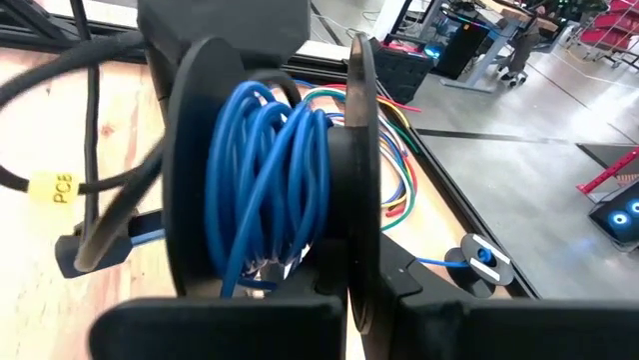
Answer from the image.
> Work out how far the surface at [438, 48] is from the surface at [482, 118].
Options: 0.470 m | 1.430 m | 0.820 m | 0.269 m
0.820 m
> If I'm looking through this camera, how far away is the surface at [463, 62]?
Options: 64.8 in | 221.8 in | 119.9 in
119.9 in
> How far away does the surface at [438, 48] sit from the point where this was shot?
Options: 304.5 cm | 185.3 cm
304.5 cm
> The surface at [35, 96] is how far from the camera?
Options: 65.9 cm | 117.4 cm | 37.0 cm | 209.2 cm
37.0 cm
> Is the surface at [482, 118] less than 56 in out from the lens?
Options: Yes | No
No
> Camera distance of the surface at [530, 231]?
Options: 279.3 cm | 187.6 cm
187.6 cm
